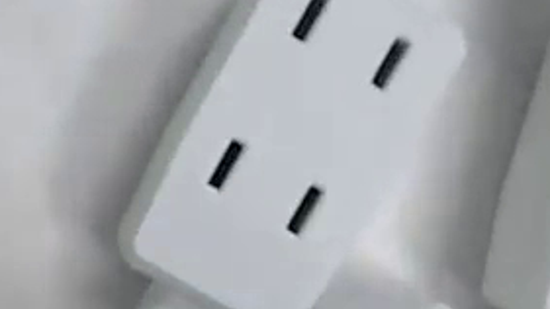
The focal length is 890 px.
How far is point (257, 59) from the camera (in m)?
0.111
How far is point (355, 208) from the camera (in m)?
0.115
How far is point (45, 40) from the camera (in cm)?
11.9
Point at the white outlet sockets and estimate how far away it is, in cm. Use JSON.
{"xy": [298, 135], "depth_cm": 11.3}
